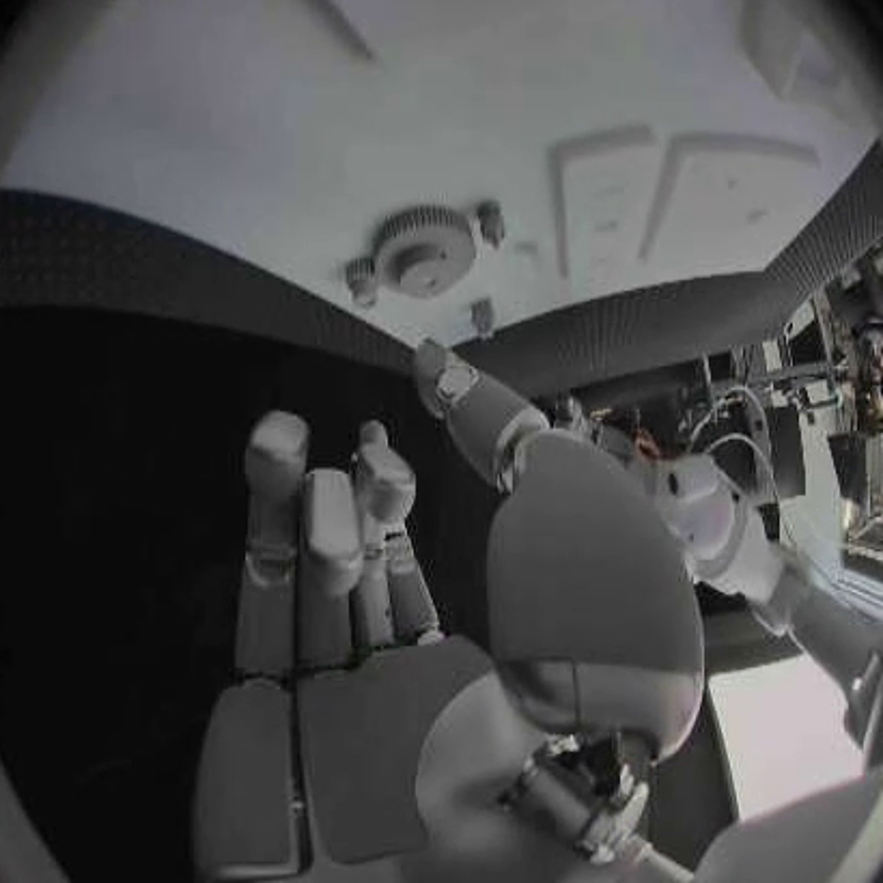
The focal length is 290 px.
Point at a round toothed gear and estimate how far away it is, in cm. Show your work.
Position in the image: (429, 248)
Edges: (425, 207), (425, 298)
Size in the image = 298 - 207 = 91 px
True size ≈ 4.6 cm
Depth = focal length · true size / size in the image = 290 · 4.6 / 91 = 14.7 cm
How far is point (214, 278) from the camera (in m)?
0.128
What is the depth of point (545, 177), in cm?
11.2
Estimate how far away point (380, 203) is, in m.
0.120
